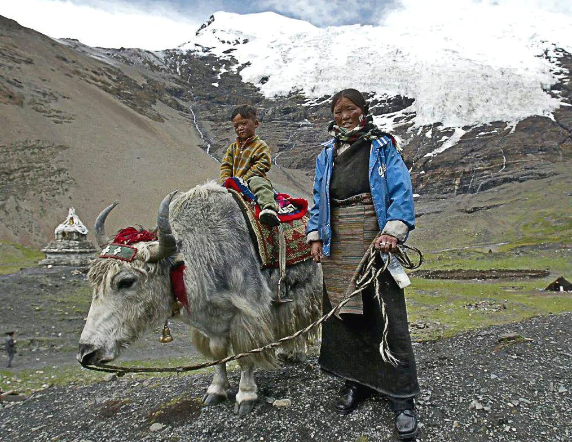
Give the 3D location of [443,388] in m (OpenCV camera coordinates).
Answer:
(1.45, 1.54, 3.54)

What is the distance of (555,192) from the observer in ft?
140

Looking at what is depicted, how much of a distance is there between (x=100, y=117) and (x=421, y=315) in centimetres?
5547

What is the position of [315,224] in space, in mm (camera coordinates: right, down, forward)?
(252, 29, 3346)

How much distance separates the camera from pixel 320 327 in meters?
4.75

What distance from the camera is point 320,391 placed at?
3.66 m

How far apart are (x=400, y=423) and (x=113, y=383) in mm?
4176

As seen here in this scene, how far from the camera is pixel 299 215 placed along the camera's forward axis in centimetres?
441

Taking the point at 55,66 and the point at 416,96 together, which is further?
the point at 416,96

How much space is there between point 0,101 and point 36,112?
3601mm

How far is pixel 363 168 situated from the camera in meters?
3.08

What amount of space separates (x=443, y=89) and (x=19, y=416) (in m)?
84.0

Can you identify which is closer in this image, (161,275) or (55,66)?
(161,275)

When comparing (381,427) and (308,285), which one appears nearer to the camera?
(381,427)

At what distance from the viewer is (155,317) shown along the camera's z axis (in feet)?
10.4

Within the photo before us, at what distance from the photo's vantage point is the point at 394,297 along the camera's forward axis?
119 inches

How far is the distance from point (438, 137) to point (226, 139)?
38291 millimetres

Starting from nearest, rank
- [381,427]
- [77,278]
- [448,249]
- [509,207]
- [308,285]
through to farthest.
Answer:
[381,427] → [308,285] → [77,278] → [448,249] → [509,207]

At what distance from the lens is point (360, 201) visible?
10.1ft

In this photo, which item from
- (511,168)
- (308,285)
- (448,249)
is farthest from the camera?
(511,168)

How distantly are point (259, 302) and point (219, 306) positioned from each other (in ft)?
1.26

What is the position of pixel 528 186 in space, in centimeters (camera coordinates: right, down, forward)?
(2999, -425, 4756)

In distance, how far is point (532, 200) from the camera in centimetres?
4203
